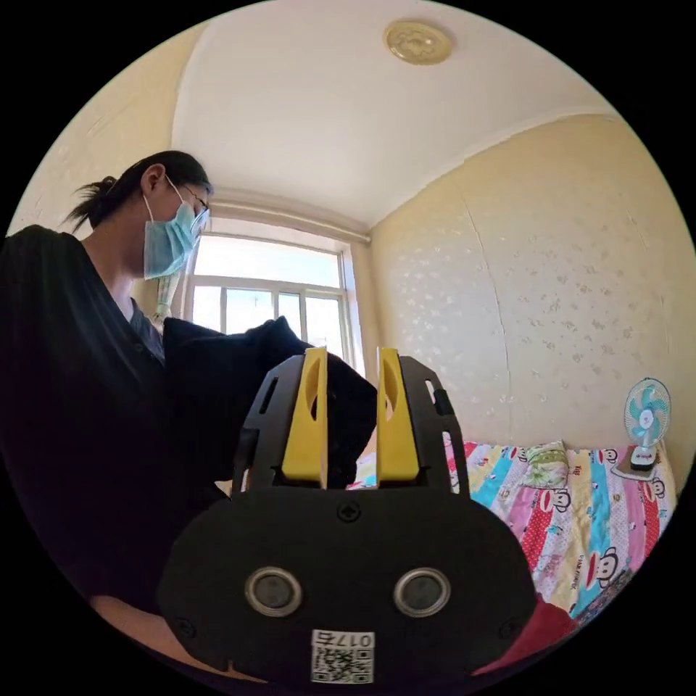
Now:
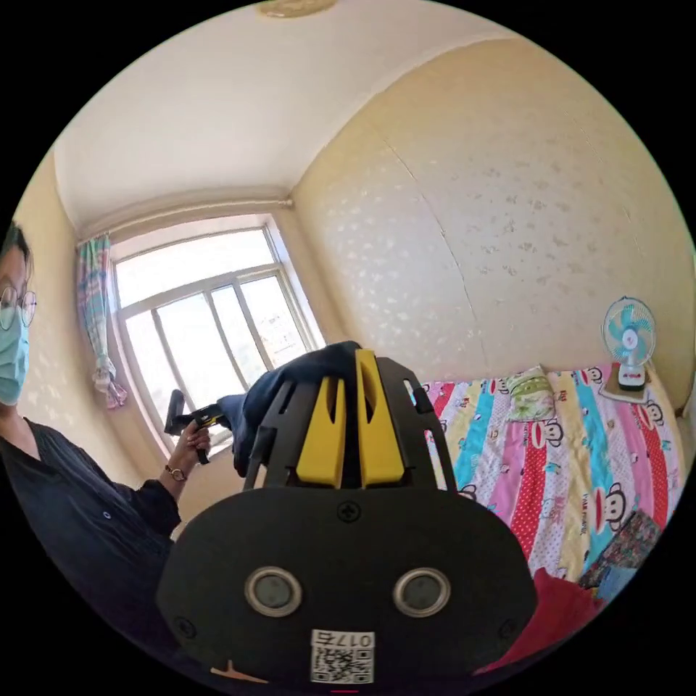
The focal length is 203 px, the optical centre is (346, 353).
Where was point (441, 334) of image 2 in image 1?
[475, 393]
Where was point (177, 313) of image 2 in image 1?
[243, 300]
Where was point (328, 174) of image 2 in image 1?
[408, 223]
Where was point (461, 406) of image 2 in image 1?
[479, 464]
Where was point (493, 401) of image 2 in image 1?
[510, 465]
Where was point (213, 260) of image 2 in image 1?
[286, 268]
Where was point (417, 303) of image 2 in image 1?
[460, 359]
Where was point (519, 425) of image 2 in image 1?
[530, 490]
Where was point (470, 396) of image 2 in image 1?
[490, 457]
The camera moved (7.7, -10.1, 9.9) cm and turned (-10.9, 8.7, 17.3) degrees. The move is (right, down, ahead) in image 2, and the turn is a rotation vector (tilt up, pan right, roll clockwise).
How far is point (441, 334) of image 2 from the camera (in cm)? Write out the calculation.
Same point in image 1: (475, 393)
Lens distortion: too large to triangulate
Depth by eye ≈ 141.6 cm
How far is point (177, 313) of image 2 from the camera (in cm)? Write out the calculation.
Same point in image 1: (243, 300)
Lens distortion: too large to triangulate
Depth by eye ≈ 145.4 cm
